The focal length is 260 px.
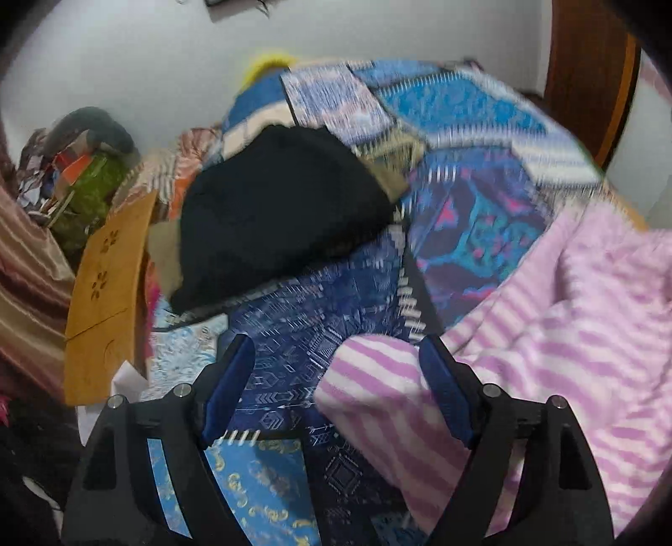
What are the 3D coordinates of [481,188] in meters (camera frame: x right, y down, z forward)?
(0.155, -0.089, 0.236)

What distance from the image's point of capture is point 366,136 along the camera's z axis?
40.0cm

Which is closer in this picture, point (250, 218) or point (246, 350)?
point (246, 350)

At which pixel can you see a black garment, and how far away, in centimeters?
(276,209), 25.2 centimeters

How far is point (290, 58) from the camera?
97.9 centimetres

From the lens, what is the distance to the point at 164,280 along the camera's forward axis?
27.7 cm

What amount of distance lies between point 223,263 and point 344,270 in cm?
12.0

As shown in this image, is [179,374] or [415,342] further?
[179,374]

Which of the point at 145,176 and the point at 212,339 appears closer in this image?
the point at 212,339

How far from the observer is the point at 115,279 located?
396mm

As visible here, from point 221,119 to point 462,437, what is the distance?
155.4 centimetres

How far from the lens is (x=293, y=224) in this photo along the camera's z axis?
0.800 ft

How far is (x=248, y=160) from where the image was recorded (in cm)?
30.6

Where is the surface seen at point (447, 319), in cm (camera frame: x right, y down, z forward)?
(8.1, 3.5, 17.5)

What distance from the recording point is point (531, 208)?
226mm

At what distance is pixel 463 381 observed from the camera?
7.5 centimetres

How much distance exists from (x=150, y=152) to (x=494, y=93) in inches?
64.92

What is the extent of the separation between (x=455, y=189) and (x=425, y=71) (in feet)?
1.46
